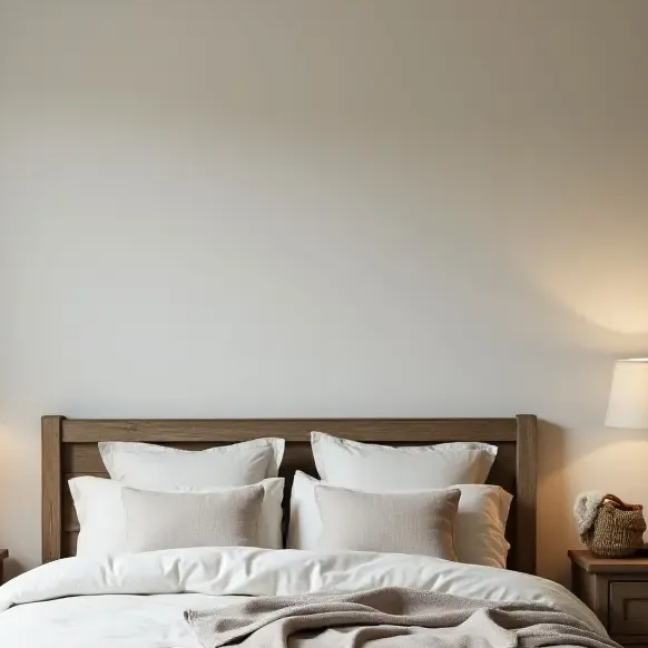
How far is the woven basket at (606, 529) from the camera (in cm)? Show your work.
Edges: (576, 525), (646, 525)
True span: about 24.9 cm
Apparent span = 646 - 576 = 70 px
Focal length: about 1320 px
Depth = focal length * true span / apparent span = 1320 * 24.9 / 70 = 469.5 cm
